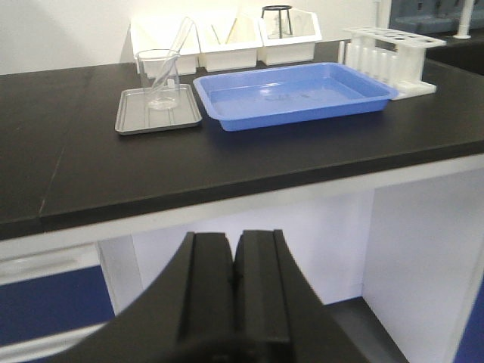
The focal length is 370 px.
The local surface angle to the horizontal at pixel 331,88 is 2°.
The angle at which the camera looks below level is 32°.
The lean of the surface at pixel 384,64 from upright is 17°.
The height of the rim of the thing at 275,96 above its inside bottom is 3.1 cm.
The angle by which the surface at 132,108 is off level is 1°.
